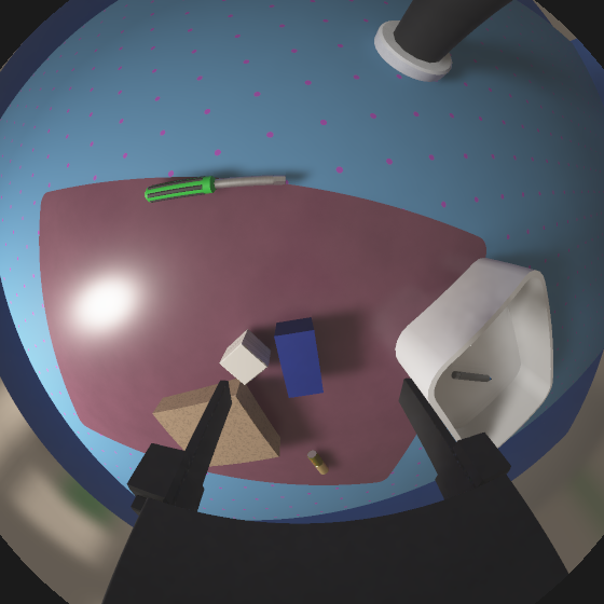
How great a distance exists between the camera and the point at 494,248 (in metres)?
0.209

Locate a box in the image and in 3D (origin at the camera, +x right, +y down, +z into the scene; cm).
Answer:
(238, 430), at (-6.8, 13.9, 22.3)

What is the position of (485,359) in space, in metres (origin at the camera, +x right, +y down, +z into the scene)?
(0.250, 0.078, 0.248)

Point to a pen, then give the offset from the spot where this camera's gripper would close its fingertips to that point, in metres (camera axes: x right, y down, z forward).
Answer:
[470, 376], offset (0.210, 0.047, 0.121)

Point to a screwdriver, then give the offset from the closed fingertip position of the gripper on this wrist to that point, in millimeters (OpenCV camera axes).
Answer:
(206, 186), offset (-88, -146, 49)

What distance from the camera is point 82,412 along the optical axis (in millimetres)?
264

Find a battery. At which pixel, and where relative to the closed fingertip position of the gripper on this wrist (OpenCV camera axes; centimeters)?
(317,462), offset (1.3, 16.7, 14.9)

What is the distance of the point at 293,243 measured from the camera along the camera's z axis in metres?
0.203

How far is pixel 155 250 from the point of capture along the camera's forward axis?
0.198 metres

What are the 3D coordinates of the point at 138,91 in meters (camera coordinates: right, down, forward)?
(-0.181, -0.234, 0.142)

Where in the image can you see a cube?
[246,357]

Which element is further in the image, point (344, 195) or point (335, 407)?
point (335, 407)

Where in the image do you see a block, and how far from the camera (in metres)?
(299,357), 0.201 metres

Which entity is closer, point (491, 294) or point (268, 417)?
point (491, 294)

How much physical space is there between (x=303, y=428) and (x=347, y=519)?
8.794 feet

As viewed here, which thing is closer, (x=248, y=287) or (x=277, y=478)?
(x=248, y=287)

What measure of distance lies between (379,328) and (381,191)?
13.3 cm

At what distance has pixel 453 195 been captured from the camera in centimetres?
19.2

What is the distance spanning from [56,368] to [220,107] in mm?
460

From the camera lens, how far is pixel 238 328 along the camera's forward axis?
22.4cm

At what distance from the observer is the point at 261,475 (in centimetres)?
29.7

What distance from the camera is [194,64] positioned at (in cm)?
13.9

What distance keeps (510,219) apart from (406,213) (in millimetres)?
159
